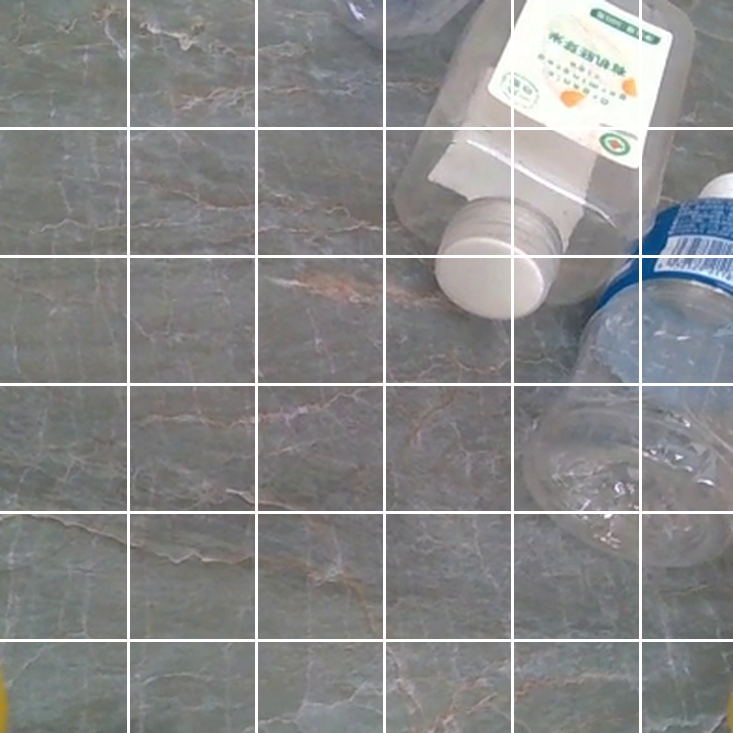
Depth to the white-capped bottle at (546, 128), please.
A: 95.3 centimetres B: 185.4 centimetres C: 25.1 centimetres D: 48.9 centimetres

C: 25.1 centimetres

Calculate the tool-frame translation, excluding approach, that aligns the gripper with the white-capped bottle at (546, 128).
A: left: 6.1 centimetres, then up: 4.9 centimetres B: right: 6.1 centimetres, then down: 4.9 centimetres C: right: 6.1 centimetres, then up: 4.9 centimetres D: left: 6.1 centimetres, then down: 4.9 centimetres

C: right: 6.1 centimetres, then up: 4.9 centimetres

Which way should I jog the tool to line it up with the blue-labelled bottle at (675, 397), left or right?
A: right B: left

A: right

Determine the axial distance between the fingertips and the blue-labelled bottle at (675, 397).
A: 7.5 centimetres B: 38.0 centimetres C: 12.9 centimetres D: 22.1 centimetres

C: 12.9 centimetres

